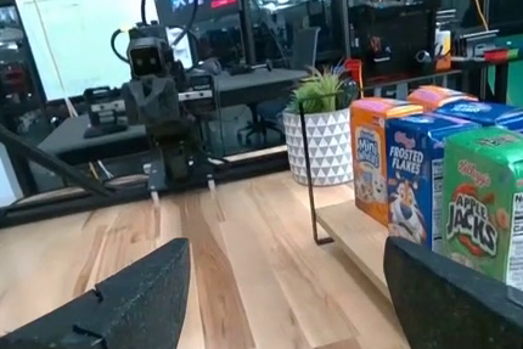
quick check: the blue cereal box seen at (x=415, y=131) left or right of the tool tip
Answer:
Confirmed: right.
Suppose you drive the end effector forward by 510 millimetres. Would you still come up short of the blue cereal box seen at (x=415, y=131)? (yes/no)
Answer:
No
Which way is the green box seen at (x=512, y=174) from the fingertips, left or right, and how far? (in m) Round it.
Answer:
0.13 metres right.
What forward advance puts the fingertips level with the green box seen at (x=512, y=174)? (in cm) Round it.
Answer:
The green box seen at (x=512, y=174) is 10 centimetres ahead.
